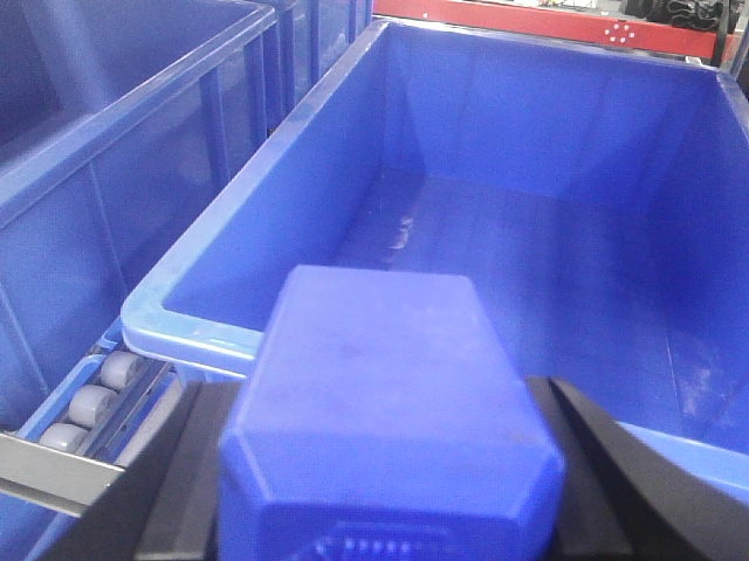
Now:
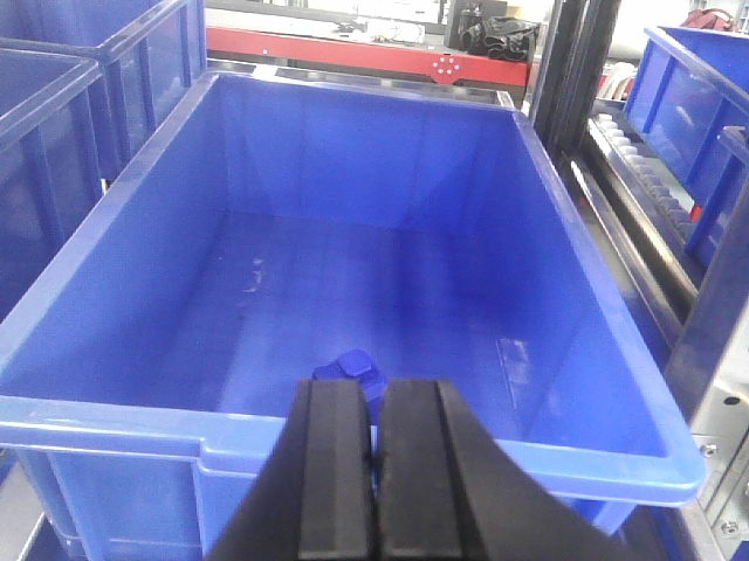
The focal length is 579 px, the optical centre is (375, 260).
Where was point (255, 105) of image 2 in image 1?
[421, 57]
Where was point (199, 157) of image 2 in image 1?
[361, 106]
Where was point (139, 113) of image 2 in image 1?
[305, 67]
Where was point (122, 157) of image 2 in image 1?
[286, 107]
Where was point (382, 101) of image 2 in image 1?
[558, 54]
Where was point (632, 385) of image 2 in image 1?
out of view
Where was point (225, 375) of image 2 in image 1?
hidden
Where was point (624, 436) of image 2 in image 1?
out of view
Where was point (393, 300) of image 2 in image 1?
[548, 275]
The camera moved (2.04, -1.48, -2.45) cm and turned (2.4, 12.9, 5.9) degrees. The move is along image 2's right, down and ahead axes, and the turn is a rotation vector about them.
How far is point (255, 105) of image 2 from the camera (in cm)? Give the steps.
In image 1: (421, 57)
Lens distortion: small
Corrected for the turn = (421, 57) rotated by (-2.4, -12.9, -5.9) degrees = (270, 85)
Parallax in y = 85 - 105 = -20 px
Pixels from centre = 85 - 260 = -175 px
Depth = (focal length * move down - pixels from centre * move ahead) / parallax = (579 * (-1.48) - (-175) * (-2.45)) / (-20) = (-856.92 - 428.75) / (-20) = -1285.67 / (-20) = 64.3 cm
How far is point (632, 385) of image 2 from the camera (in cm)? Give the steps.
In image 1: out of view, so can't triangulate
Estimated depth ~ 32.3 cm
